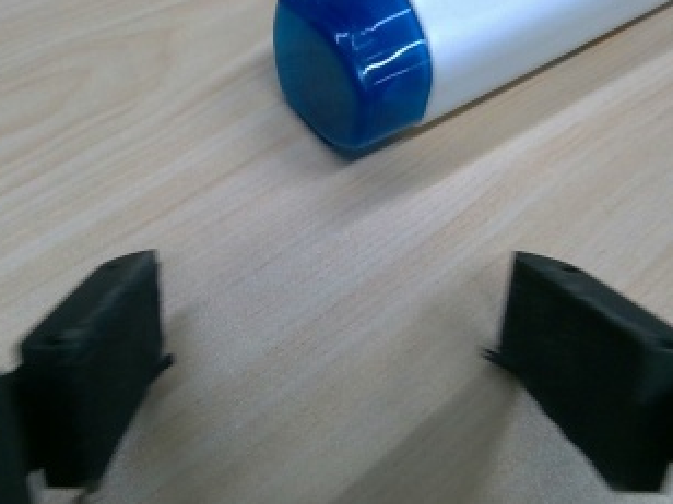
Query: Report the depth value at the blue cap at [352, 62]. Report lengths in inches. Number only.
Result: 4.2
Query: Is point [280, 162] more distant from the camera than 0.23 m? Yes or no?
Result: No
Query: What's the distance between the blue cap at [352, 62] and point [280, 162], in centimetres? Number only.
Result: 3.6
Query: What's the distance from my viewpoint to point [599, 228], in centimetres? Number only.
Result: 13.0
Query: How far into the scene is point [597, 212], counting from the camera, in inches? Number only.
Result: 5.2
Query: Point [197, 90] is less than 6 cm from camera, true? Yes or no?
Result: No
